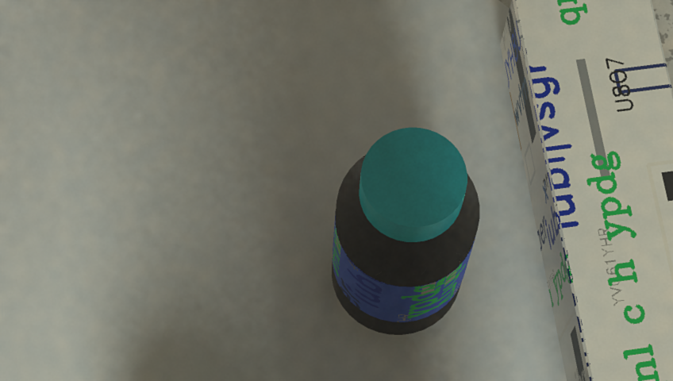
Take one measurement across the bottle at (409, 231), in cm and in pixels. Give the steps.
Physical size ~ 4.1 cm
Opposite edges: (335, 217), (472, 244)
Size in the image = sqrt((472 - 335)**2 + (244 - 217)**2) = 140 px
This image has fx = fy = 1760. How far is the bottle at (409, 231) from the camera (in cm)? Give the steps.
Depth = focal length * physical size / size in the image = 1760 * 4.1 / 140 = 51.5 cm
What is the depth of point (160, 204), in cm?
58.1
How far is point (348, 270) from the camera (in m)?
0.53
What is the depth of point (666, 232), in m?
0.54
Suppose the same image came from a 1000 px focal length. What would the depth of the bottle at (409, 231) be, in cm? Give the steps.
Depth = focal length * physical size / size in the image = 1000 * 4.1 / 140 = 29.3 cm
